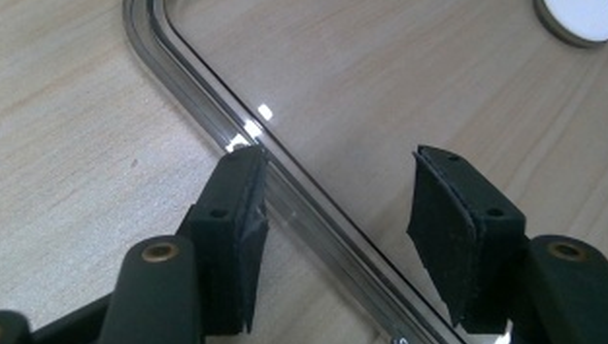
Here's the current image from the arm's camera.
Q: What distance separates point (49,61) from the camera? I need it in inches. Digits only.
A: 4.5
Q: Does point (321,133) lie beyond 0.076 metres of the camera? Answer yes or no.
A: yes
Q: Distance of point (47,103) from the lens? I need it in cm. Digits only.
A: 11.1
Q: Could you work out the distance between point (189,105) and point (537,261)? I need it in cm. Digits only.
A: 9.5
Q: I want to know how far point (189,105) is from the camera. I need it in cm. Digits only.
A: 12.1
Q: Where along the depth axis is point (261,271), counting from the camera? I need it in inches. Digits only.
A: 4.4
